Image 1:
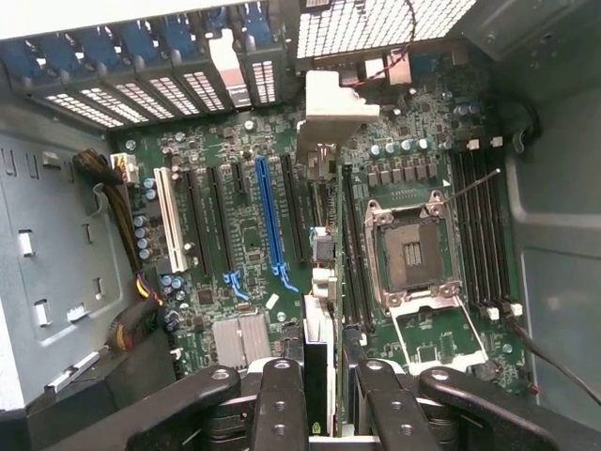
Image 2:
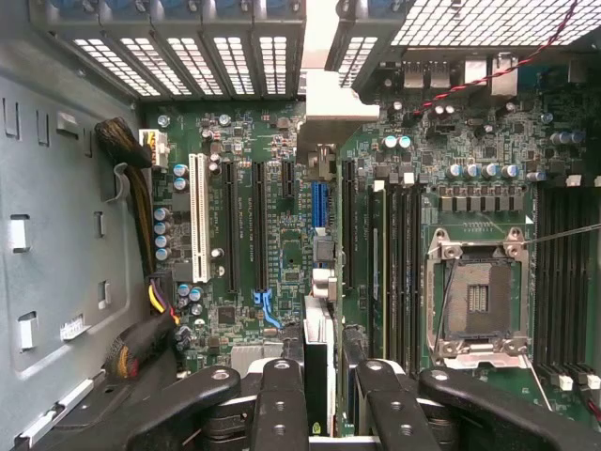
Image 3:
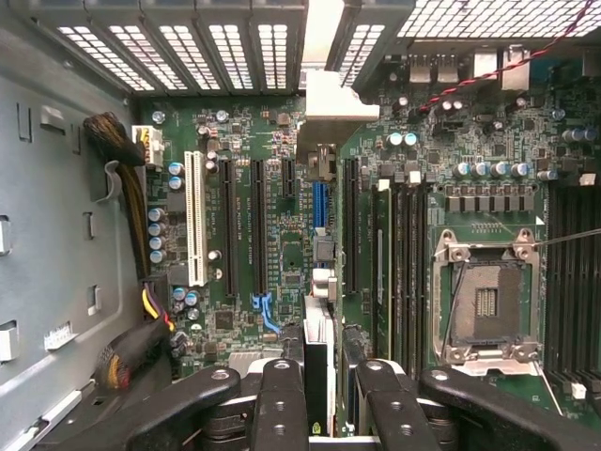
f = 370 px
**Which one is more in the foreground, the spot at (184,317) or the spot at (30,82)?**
The spot at (30,82)

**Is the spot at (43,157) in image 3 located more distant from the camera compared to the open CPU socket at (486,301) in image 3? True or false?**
False

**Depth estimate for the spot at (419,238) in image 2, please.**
10.3 inches

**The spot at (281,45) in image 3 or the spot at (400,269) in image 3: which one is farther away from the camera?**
The spot at (400,269) in image 3

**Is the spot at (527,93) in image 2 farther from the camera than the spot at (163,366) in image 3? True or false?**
True

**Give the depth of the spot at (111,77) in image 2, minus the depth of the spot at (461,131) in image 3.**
-1.9 inches

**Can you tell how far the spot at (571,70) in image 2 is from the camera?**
9.4 inches

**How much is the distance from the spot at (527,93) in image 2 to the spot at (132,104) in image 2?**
10.8 inches

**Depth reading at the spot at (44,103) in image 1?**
8.6 inches

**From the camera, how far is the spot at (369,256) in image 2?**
10.3 inches

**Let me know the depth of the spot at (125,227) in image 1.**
11.8 inches

